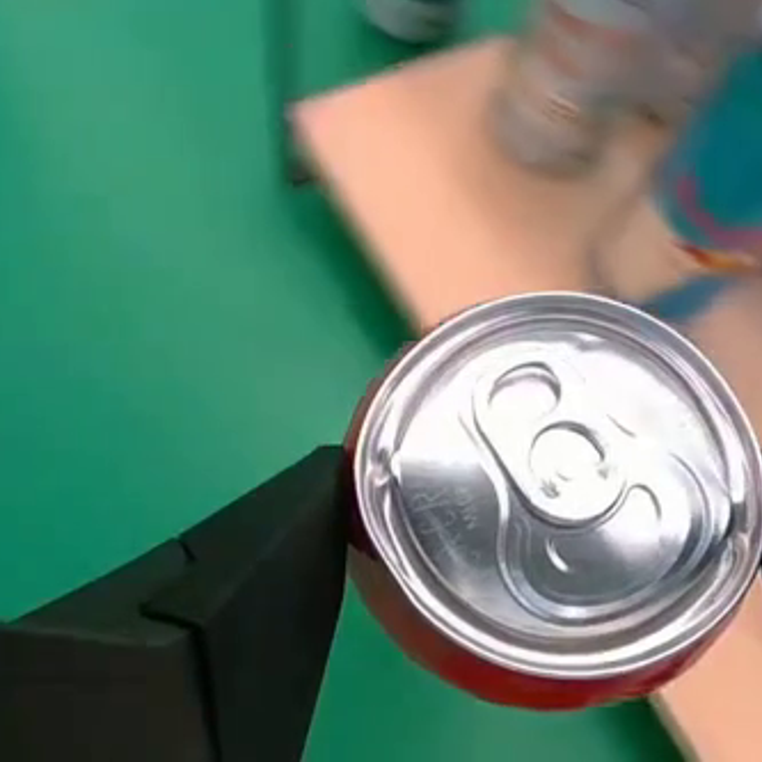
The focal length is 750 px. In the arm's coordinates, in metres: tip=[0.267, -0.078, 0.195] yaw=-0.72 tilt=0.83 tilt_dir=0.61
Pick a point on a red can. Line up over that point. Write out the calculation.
Red can: pixel (559, 488)
Where the gripper would land: (558, 482)
Offset right in the picture ≈ -0.005 m
Offset up in the picture ≈ -0.005 m
Picture right, in the arm's axes = (cos(yaw), sin(yaw)) = (cos(-0.72), sin(-0.72)) = (0.752, -0.659)
Picture up, in the arm's axes = (-sin(yaw), cos(yaw)) = (0.659, 0.752)
Move = offset right × picture right + offset up × picture up = -0.005 × (0.752, -0.659) + (-0.005) × (0.659, 0.752) = (-0.007, 0.000) m
Target = tip + move = (0.267, -0.078) + (-0.007, 0.000) = (0.260, -0.078) m
Length of the move = √((-0.007)² + 0.000²) = 0.007 m
Lined up before moving (within 0.02 m)? 0.007 < 0.02, so yes
